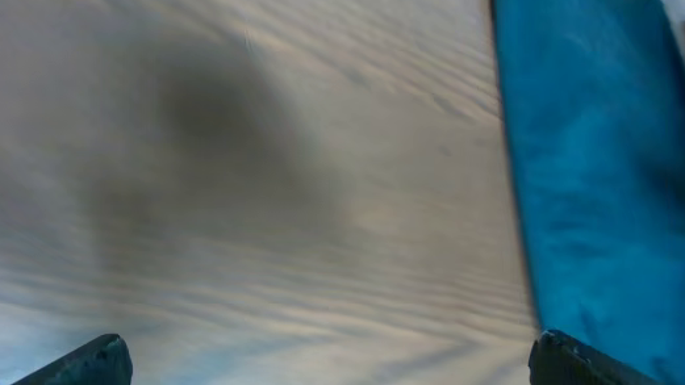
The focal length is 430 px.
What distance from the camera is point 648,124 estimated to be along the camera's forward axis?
480 millimetres

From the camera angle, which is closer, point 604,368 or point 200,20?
point 604,368

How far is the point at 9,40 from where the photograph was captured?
0.749 feet

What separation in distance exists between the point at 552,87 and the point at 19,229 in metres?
0.440

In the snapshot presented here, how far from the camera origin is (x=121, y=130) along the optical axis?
242 millimetres

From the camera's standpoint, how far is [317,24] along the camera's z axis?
32.0 cm

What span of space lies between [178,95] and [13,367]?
0.549ft

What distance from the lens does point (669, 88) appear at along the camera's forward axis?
1.699 feet

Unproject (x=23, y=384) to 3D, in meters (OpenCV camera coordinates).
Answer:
(-0.052, 0.031, 0.066)

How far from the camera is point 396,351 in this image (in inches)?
11.22

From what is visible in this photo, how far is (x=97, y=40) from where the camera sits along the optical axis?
0.815 feet

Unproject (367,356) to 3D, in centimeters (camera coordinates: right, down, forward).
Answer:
(1.6, 10.7, 27.5)

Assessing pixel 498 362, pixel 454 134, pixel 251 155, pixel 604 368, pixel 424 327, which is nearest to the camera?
pixel 604 368

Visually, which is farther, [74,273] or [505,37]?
[505,37]

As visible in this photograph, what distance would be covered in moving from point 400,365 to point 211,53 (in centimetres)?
24.1

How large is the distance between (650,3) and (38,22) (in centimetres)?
64.3

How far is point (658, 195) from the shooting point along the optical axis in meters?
0.456

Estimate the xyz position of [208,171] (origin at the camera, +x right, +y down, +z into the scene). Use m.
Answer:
(-0.082, -0.013, 0.258)

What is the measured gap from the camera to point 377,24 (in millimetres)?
346

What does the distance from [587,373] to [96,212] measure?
233 millimetres

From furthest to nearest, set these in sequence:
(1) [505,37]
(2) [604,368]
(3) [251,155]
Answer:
(1) [505,37], (3) [251,155], (2) [604,368]

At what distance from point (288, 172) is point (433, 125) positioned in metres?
0.132

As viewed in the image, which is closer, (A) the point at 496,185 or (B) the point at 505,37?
(A) the point at 496,185
